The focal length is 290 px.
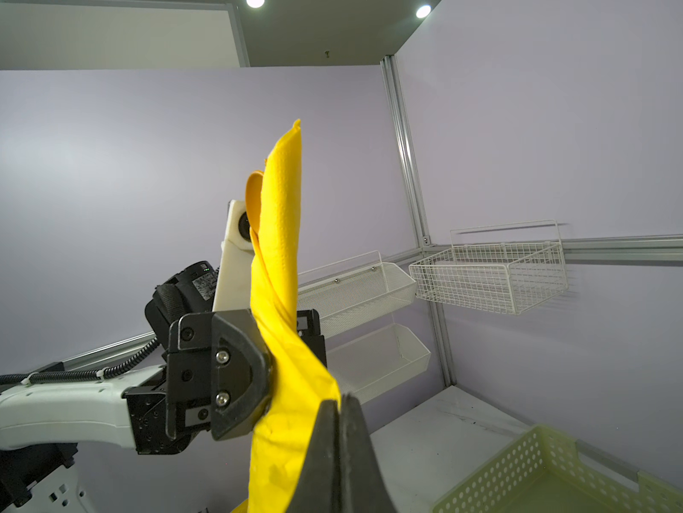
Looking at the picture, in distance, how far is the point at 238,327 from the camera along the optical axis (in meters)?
0.151

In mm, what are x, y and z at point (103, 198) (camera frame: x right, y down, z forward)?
(-493, -113, 581)

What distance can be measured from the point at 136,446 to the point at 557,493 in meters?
0.658

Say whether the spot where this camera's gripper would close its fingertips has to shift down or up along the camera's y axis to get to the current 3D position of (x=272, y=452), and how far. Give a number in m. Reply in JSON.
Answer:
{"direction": "down", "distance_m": 0.027}

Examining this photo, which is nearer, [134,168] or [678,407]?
[678,407]

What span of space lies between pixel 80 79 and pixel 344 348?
0.807 m

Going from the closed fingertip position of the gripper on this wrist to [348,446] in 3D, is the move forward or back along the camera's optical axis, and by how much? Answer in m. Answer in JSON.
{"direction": "back", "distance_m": 0.023}

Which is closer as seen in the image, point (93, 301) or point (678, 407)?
point (678, 407)

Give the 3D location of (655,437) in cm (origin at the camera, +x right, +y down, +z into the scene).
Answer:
(52.7, 28.5, 50.1)

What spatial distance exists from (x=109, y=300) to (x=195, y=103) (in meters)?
0.442

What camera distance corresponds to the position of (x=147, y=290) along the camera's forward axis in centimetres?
61.3

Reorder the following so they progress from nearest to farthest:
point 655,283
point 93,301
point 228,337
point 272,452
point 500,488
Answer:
point 272,452 → point 228,337 → point 655,283 → point 500,488 → point 93,301

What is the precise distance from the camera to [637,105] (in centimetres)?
41.7

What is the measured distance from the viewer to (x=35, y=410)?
0.297 metres

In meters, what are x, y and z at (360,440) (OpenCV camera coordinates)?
(0.005, 0.044, 0.075)

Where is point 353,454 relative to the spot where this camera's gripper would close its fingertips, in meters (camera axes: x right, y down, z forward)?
(0.006, -0.003, -0.025)

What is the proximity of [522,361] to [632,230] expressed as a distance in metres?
0.362

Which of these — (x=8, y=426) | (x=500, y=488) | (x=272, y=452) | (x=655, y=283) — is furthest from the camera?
(x=500, y=488)

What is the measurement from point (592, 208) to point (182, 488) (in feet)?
3.187

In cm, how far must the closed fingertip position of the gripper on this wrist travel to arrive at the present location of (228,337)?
8.4

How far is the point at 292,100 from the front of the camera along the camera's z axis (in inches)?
28.99

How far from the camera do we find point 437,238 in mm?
844

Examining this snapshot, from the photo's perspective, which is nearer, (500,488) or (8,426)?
(8,426)

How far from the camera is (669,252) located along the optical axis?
414 mm

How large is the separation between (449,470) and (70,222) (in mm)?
904

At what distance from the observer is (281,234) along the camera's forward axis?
0.126 metres

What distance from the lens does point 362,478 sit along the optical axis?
0.212 ft
